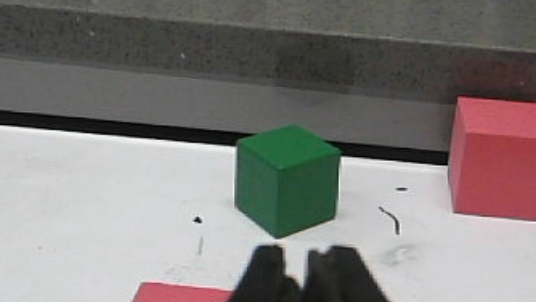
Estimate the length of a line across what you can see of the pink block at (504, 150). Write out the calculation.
Actual size ≈ 8.0 cm
Edges: (498, 216), (509, 101)
Apparent size = √((509 − 498)² + (216 − 101)²) = 116 px
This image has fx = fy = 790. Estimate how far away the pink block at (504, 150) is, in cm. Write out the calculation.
Depth = focal length × actual size / apparent size = 790 × 8.0 / 116 = 54.5 cm
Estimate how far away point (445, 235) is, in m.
0.497
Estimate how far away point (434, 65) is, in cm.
55.9
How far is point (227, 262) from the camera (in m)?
0.456
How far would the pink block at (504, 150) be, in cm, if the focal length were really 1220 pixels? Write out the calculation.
Depth = focal length × actual size / apparent size = 1220 × 8.0 / 116 = 84.1 cm
